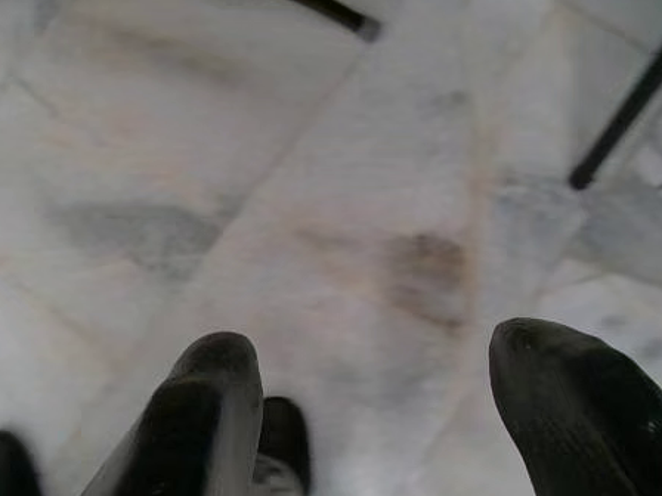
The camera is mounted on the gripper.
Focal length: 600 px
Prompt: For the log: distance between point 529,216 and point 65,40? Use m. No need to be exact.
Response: 0.57

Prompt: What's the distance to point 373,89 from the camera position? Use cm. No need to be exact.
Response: 70

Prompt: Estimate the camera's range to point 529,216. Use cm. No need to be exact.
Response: 67

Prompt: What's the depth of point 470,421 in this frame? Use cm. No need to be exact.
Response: 63

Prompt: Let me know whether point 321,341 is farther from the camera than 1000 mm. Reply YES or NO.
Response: NO

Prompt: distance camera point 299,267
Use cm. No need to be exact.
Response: 66

